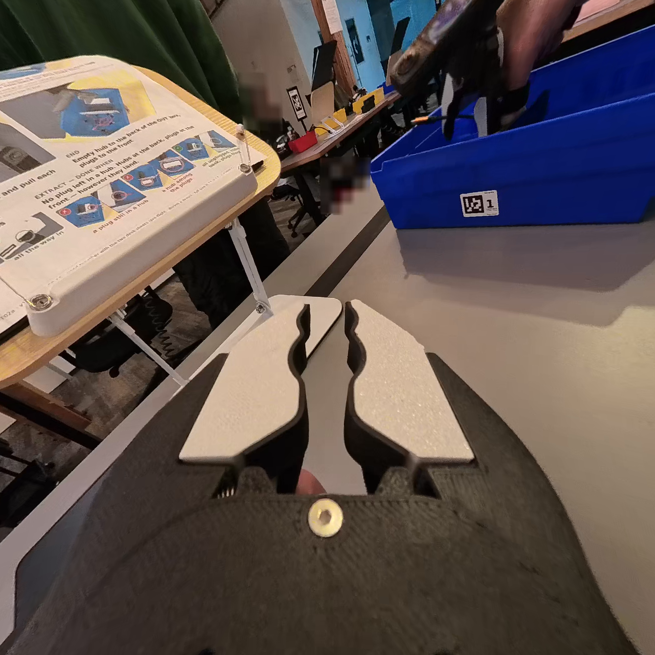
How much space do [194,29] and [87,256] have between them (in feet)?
2.334

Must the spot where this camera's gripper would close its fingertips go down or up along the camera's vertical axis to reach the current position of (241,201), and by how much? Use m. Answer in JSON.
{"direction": "up", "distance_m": 0.113}

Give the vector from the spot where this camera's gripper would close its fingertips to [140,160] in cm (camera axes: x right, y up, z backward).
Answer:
(-17.0, 14.1, -10.6)

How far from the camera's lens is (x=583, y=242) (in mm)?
254

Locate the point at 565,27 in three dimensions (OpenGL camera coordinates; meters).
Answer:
(0.251, 0.317, -0.290)

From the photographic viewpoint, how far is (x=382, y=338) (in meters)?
0.100

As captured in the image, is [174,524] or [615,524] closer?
[174,524]

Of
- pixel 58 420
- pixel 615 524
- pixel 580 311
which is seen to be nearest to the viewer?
pixel 615 524

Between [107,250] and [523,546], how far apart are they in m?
0.251

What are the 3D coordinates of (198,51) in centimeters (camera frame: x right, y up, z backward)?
(-27.2, 57.9, -57.7)

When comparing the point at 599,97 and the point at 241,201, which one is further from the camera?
the point at 599,97

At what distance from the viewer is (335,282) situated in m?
0.398

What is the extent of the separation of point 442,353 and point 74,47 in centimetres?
83.4

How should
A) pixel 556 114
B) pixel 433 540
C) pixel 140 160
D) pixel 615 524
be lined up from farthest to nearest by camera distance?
pixel 556 114
pixel 140 160
pixel 615 524
pixel 433 540

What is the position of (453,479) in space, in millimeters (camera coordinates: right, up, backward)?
(27, -32, -58)

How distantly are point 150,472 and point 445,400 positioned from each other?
0.074 m

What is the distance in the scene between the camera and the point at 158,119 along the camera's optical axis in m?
0.276

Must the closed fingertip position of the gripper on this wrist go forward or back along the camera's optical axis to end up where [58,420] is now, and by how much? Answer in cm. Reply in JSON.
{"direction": "forward", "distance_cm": 123.3}

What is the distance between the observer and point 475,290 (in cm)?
27.0

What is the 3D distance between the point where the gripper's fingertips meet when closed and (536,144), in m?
0.256

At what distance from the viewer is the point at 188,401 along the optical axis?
76 mm

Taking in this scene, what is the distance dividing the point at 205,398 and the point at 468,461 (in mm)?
68

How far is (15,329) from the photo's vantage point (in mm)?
171

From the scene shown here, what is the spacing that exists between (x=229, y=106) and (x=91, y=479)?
2.893ft

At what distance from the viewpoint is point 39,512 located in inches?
12.39

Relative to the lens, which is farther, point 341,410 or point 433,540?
point 341,410

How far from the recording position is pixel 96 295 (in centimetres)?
18.7
